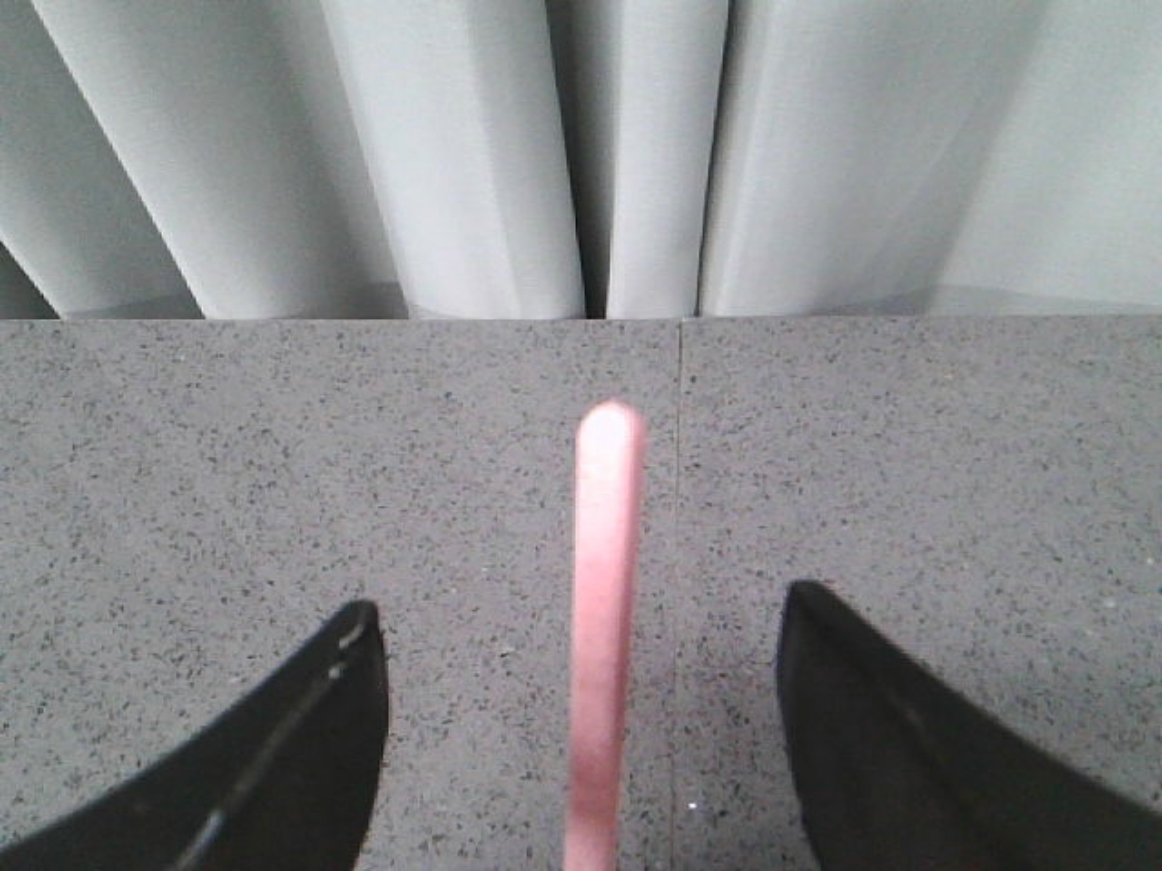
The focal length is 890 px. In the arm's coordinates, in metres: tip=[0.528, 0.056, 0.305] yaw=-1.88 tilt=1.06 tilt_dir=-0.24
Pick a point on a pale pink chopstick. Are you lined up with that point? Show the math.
Pale pink chopstick: pixel (610, 436)
Going straight down, the gripper lands at: (612, 708)
Offset right in the image ≈ 0.005 m
Offset up in the image ≈ 0.020 m
Image right, in the arm's axes = (cos(yaw), sin(yaw)) = (cos(-1.88), sin(-1.88)) = (-0.304, -0.953)
Image up, in the arm's axes = (-sin(yaw), cos(yaw)) = (0.953, -0.304)
Move = offset right * image right + offset up * image up = 0.005 * (-0.304, -0.953) + 0.020 * (0.953, -0.304) = (0.018, -0.011) m
Target = tip + move = (0.528, 0.056) + (0.018, -0.011) = (0.546, 0.045) m
Length of the move = sqrt(0.018^2 + (-0.011)^2) = 0.021 m
Lined up (within 0.02 m)? 0.021 >= 0.02, so no
